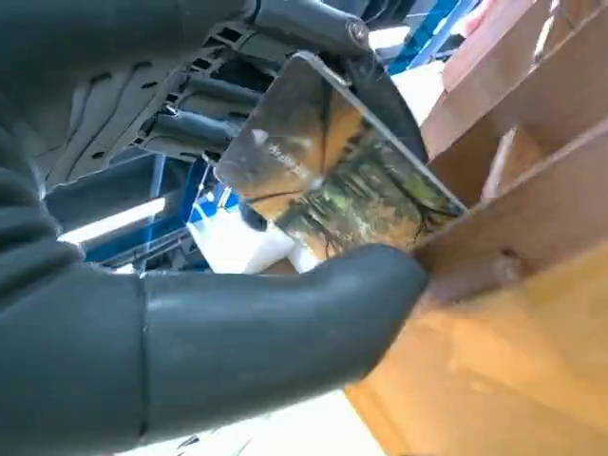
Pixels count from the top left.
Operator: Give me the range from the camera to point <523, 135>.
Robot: 8.7 centimetres
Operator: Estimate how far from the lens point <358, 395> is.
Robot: 13.9 centimetres
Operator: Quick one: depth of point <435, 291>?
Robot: 9.0 centimetres
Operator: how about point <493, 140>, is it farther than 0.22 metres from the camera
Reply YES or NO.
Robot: NO
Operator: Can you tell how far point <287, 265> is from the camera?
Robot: 102.3 centimetres
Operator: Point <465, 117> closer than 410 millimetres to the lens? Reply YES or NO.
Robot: YES
